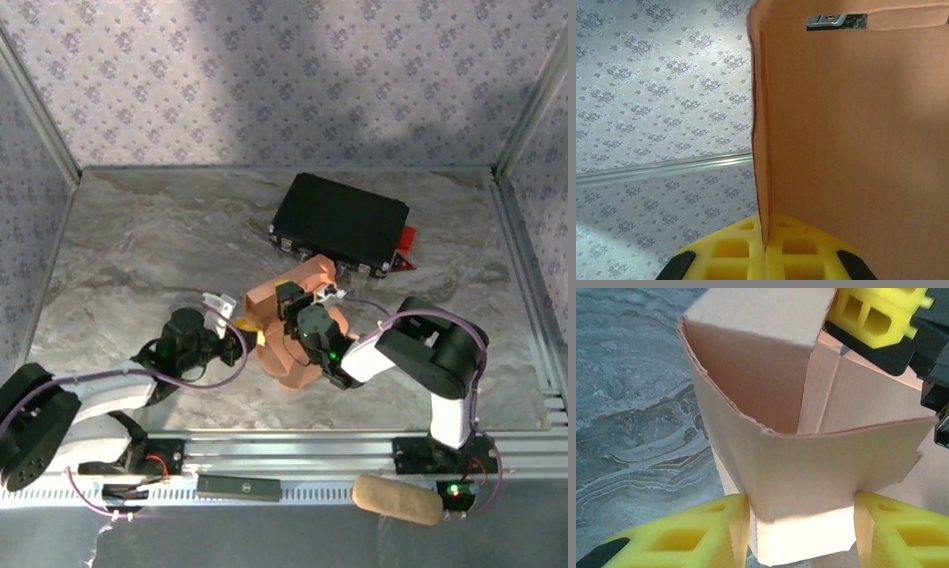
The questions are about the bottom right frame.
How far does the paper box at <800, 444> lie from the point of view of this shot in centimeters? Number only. 6.7
